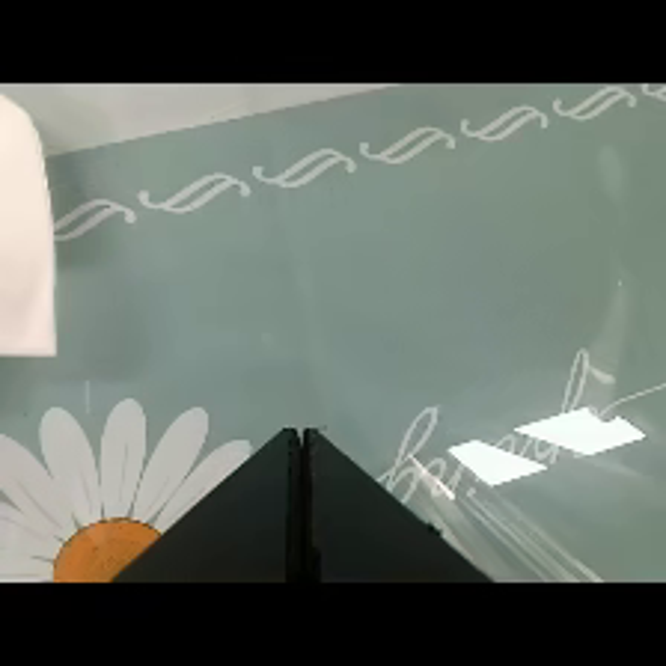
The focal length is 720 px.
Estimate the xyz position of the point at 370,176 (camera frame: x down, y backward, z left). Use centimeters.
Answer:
(-5.4, -22.9, -1.9)

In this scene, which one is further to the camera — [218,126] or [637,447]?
[637,447]

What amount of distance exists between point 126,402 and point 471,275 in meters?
0.124

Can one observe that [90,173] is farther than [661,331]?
No

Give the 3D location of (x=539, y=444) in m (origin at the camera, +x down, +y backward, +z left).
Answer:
(0.039, -0.278, -0.089)

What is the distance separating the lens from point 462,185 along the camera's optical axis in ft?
0.788

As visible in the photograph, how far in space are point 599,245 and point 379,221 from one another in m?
0.089

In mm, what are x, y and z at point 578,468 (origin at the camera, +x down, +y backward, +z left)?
(50, -287, -108)

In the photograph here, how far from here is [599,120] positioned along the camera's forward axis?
0.818 ft

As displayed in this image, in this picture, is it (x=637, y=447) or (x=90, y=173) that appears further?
(x=637, y=447)

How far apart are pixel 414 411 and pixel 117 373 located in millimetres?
105

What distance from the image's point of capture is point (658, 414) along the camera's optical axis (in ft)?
0.962

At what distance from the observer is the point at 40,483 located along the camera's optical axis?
0.221 m

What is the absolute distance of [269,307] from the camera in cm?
23.0

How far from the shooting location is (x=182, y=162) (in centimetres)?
21.0

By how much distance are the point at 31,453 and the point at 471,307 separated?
6.05 inches

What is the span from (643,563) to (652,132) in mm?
183

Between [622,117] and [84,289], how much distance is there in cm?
19.3

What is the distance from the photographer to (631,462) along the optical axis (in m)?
0.296

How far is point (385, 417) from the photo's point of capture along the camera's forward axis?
0.833ft

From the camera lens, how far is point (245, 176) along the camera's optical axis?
21.7 cm
